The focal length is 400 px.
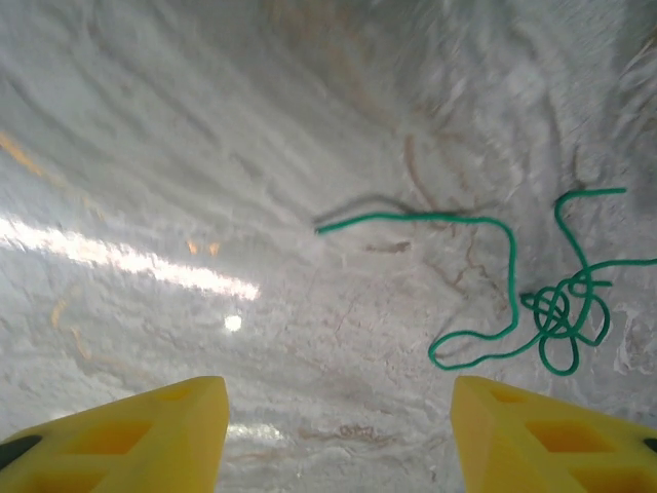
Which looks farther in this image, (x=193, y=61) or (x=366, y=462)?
(x=366, y=462)

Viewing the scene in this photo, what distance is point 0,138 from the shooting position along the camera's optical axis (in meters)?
0.108

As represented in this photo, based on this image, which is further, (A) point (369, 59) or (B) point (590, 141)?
(B) point (590, 141)

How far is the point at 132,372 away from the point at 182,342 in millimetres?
22

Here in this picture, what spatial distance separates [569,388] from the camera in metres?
0.337

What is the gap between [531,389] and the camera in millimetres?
308

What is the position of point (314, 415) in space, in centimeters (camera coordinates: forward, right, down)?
(21.5, -1.0, 9.0)

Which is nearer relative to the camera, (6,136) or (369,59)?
(6,136)

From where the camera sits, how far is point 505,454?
2.61 inches

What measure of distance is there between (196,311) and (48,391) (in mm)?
59

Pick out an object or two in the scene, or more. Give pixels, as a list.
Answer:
- green cable (510, 293)

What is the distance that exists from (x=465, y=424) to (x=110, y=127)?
0.123m

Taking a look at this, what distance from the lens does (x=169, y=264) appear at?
5.66 inches

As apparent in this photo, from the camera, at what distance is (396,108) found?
6.01 inches

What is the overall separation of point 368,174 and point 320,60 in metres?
0.047

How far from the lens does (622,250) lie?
0.270 m

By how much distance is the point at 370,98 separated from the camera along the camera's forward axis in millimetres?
146

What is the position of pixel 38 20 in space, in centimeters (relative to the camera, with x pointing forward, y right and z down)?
(10.0, -7.4, -5.7)
